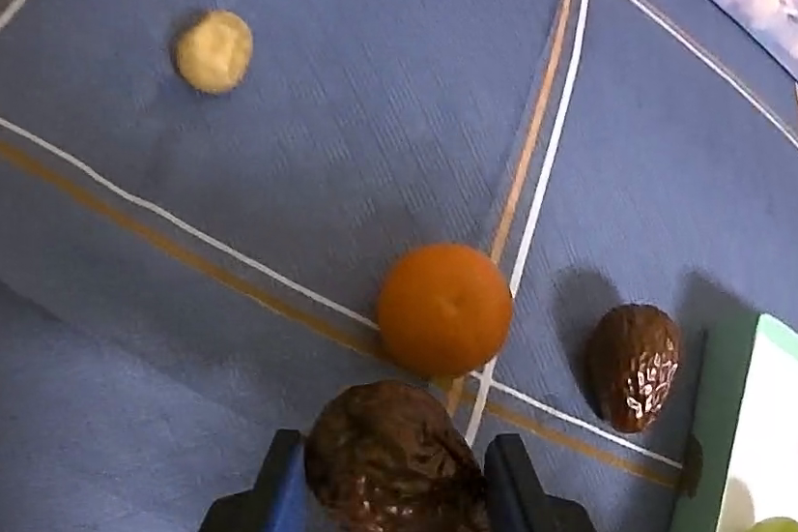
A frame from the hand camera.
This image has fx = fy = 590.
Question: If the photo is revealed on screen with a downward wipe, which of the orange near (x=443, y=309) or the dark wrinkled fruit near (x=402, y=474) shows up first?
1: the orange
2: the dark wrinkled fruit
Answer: 1

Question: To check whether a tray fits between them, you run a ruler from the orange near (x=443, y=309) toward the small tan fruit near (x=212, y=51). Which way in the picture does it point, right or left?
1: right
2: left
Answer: 2

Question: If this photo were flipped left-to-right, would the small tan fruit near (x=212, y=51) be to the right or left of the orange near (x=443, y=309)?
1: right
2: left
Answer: 1

